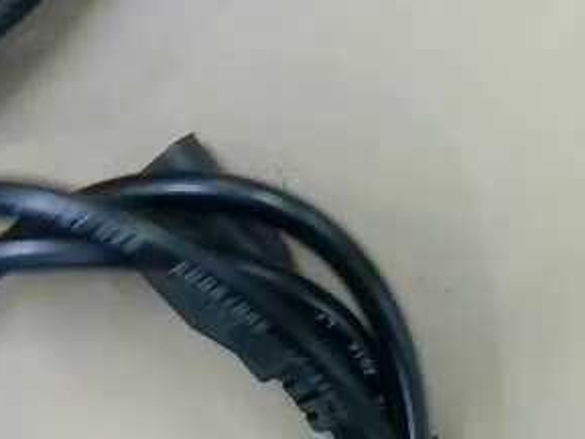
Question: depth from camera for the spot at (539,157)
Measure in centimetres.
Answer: 13.6 centimetres

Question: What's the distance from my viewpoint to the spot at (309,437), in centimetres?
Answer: 14.9 centimetres

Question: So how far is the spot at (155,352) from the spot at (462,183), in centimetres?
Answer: 7.0 centimetres

